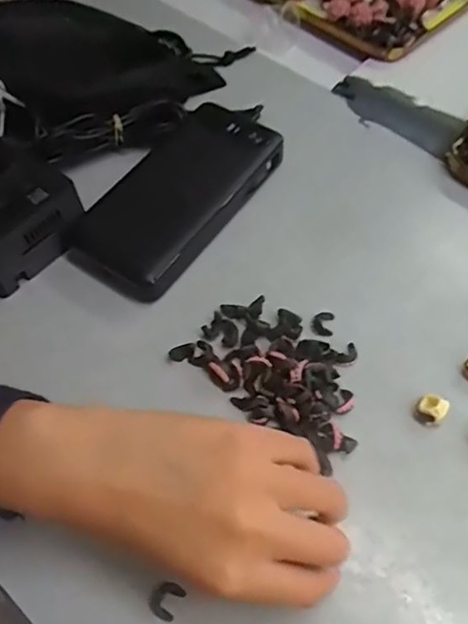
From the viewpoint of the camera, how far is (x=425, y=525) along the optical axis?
0.918 feet

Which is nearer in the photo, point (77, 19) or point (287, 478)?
point (287, 478)

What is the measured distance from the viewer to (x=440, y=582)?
265mm

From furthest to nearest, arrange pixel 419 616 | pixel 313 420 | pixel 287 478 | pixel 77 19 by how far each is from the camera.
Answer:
pixel 77 19, pixel 313 420, pixel 419 616, pixel 287 478

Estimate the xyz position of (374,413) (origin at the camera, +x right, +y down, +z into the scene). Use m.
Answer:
(0.079, 0.057, 0.305)

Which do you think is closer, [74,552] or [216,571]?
[216,571]

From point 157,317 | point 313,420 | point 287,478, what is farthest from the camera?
point 157,317

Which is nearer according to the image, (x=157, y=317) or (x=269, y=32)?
(x=157, y=317)

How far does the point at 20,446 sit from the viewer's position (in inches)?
8.83

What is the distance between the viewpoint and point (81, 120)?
0.394m

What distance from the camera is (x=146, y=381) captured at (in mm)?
324

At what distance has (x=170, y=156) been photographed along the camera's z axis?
0.389 metres

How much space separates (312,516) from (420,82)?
0.533 metres

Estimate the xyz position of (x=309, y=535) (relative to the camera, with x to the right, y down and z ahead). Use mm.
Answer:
(31, 92, 222)

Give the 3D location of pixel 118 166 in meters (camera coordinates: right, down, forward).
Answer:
(-0.088, -0.111, 0.426)

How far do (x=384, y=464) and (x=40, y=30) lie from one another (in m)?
0.416

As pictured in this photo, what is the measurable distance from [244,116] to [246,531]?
30.9 centimetres

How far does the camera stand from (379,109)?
17.31 inches

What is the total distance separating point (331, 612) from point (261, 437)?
0.315 ft

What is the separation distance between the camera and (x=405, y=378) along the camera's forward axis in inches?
12.48

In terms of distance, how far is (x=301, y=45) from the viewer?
0.492m

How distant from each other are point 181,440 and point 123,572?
88 millimetres

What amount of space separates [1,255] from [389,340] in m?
0.240
